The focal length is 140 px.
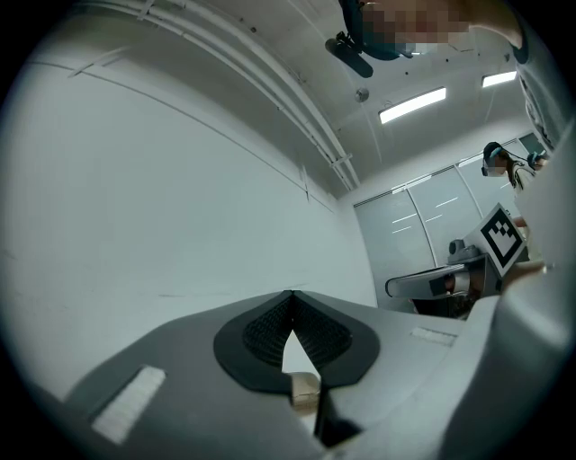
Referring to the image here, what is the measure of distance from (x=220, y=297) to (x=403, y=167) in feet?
10.155

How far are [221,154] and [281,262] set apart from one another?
0.833 metres

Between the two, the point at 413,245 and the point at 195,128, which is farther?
the point at 413,245

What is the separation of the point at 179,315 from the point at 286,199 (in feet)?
3.612

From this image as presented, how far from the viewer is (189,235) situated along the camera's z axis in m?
0.526

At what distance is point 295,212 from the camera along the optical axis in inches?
50.38

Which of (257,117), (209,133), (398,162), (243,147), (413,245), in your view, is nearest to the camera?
(209,133)

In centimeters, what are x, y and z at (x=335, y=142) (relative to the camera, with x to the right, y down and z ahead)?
(58.9, -109.9, 152.3)

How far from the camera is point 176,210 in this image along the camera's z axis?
504 millimetres

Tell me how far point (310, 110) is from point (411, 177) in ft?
6.730

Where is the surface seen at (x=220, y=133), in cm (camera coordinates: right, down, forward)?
(-49.3, -67.9, 79.6)

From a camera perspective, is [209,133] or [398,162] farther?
[398,162]

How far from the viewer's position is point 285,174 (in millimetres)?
1333

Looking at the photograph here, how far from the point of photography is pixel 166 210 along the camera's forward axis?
0.465 m

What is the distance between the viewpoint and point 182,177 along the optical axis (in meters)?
0.549

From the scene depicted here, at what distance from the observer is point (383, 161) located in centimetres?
215.2

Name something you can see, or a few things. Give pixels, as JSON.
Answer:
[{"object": "white wall", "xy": [162, 180]}]

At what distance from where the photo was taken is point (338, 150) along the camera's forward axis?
1645mm
